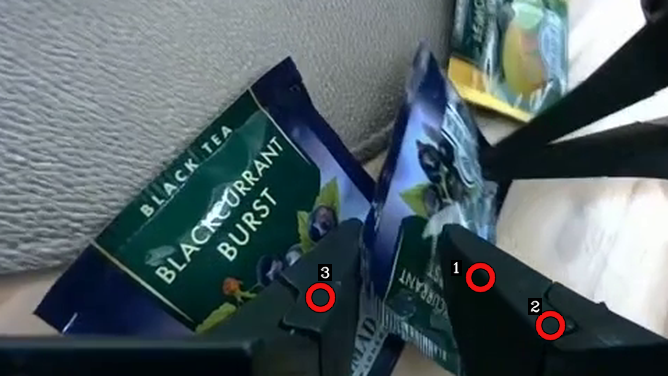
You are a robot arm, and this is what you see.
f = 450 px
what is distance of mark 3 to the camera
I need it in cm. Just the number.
6.9
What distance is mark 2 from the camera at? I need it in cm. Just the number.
6.1
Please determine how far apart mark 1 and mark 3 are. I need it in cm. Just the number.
3.0
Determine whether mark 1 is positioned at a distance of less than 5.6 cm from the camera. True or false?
false
